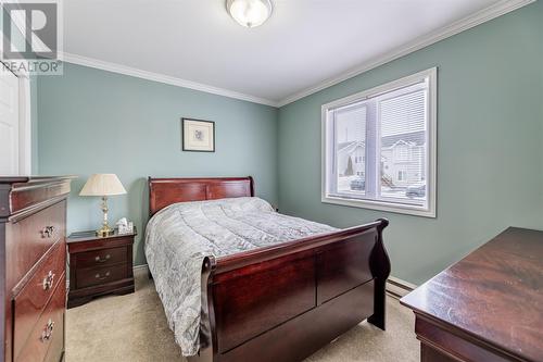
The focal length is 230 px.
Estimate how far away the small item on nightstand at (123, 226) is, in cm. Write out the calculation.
Edge pixels: (116, 226), (133, 226)
Physical size ~ 19.5 cm
Apparent size = 133 - 116 = 17 px
Depth = focal length * physical size / apparent size = 230 * 19.5 / 17 = 263.8 cm
